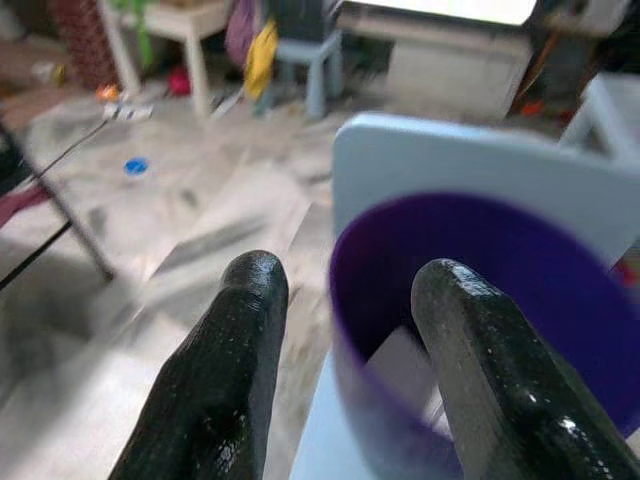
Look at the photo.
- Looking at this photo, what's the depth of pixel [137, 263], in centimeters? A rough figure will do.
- 112cm.
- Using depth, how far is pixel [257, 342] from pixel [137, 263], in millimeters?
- 1168mm.
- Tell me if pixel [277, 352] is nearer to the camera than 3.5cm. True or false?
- False.
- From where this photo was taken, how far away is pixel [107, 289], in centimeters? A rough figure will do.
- 105cm.
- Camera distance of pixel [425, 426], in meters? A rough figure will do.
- 0.27m.
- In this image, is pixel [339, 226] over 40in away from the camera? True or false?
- False.
